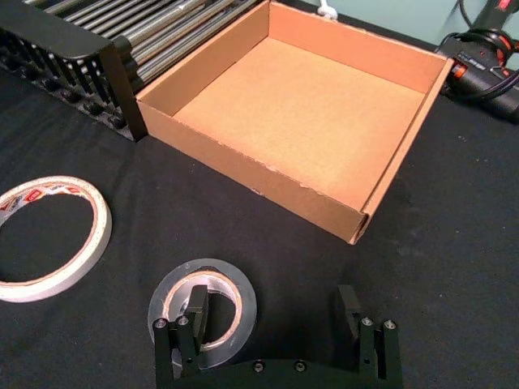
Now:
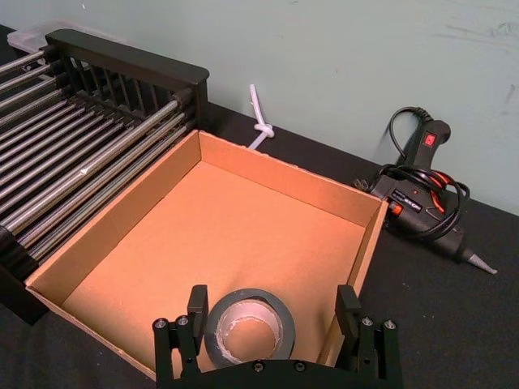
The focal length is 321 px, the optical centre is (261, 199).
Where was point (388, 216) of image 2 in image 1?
[449, 81]
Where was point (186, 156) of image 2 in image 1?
[257, 26]
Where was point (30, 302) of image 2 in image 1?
[137, 119]
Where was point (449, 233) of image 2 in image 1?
[510, 91]
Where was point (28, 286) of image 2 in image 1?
[139, 100]
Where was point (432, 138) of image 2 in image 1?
[506, 1]
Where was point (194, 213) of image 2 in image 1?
[264, 75]
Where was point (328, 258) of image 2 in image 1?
[389, 113]
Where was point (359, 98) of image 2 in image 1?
out of view
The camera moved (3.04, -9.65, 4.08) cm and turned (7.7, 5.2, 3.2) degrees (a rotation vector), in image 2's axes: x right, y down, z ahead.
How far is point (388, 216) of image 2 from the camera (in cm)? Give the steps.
In image 1: (449, 81)
Lens distortion: small
Corrected for the turn = (449, 81) rotated by (-7.7, -5.2, -3.2) degrees = (400, 123)
Parallax in y = 123 − 216 = -93 px
Pixels from centre = 123 − 199 = -76 px
Depth = (focal length × move down − pixels from centre × move ahead) ÷ parallax = (321 × (-9.65) − (-76) × 4.08) ÷ (-93) = (-3097.65 − (-310.08)) ÷ (-93) = -2787.57 ÷ (-93) = 30.0 cm
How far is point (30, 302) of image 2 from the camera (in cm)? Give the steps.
In image 1: (137, 119)
Lens distortion: small
Corrected for the turn = (137, 119) rotated by (-7.7, -5.2, -3.2) degrees = (102, 169)
Parallax in y = 169 − 302 = -133 px
Pixels from centre = 169 − 199 = -30 px
Depth = (focal length × move down − pixels from centre × move ahead) ÷ parallax = (321 × (-9.65) − (-30) × 4.08) ÷ (-133) = (-3097.65 − (-122.4)) ÷ (-133) = -2975.25 ÷ (-133) = 22.4 cm
